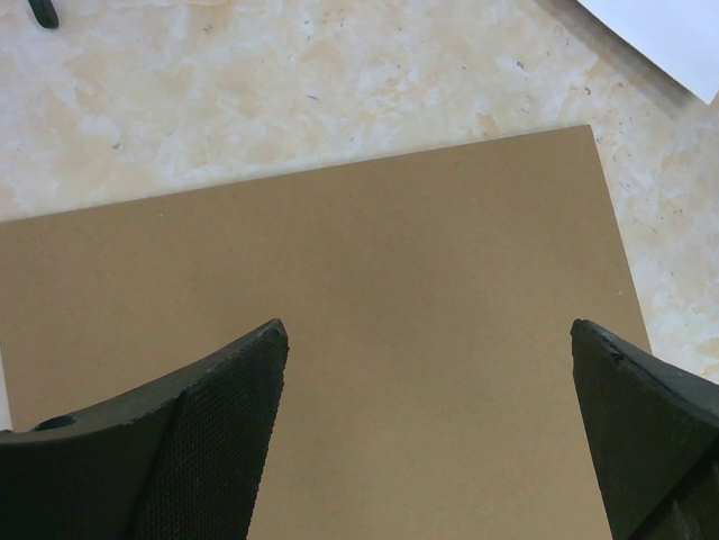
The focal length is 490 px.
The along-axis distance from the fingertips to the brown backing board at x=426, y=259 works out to 138 mm.
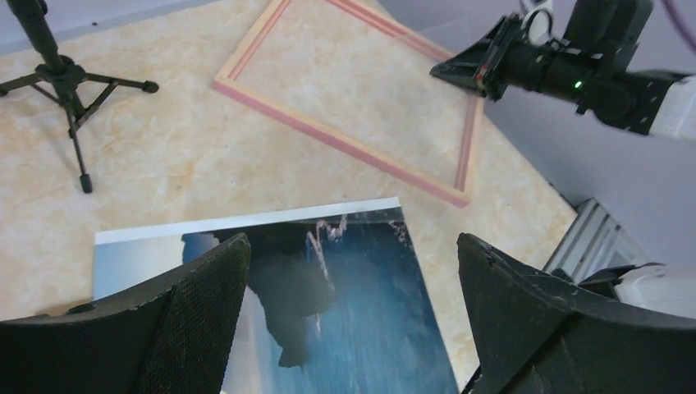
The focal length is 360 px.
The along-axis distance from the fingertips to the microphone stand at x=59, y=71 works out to 248 mm.
